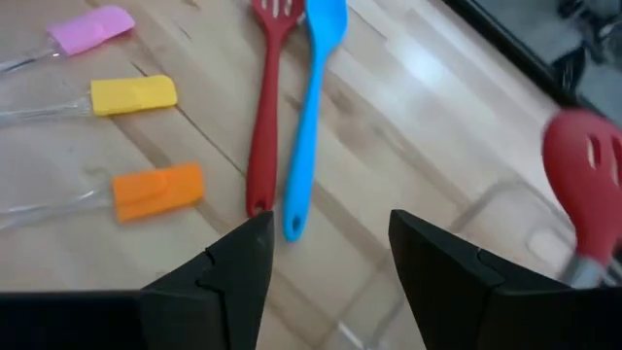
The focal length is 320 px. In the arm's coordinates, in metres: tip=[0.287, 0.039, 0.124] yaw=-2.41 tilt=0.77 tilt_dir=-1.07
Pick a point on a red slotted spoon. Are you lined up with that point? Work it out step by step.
Red slotted spoon: at (259, 186)
Spot straight below the gripper: (283, 268)
Gap right in the image: about -0.022 m
Gap up in the image: about 0.059 m
Image right, in the arm's axes = (cos(yaw), sin(yaw)) = (cos(-2.41), sin(-2.41)) = (-0.744, -0.668)
Image up, in the arm's axes = (-sin(yaw), cos(yaw)) = (0.668, -0.744)
Move = gap right * image right + gap up * image up = -0.022 * (-0.744, -0.668) + 0.059 * (0.668, -0.744) = (0.056, -0.029) m
Target = tip + move = (0.287, 0.039) + (0.056, -0.029) = (0.343, 0.010) m
Distance to move = sqrt(0.056^2 + (-0.029)^2) = 0.063 m
Lined up (within 0.02 m)? 0.063 >= 0.02, so no
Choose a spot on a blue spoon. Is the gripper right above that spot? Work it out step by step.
Blue spoon: at (328, 28)
Spot straight below the gripper: (283, 268)
Gap right in the image: about 0.036 m
Gap up in the image: about 0.231 m
Image right, in the arm's axes = (cos(yaw), sin(yaw)) = (cos(-2.41), sin(-2.41)) = (-0.744, -0.668)
Image up, in the arm's axes = (-sin(yaw), cos(yaw)) = (0.668, -0.744)
Move = gap right * image right + gap up * image up = 0.036 * (-0.744, -0.668) + 0.231 * (0.668, -0.744) = (0.128, -0.196) m
Target = tip + move = (0.287, 0.039) + (0.128, -0.196) = (0.415, -0.157) m
Distance to move = sqrt(0.128^2 + (-0.196)^2) = 0.234 m
Lined up (within 0.02 m)? 0.234 >= 0.02, so no
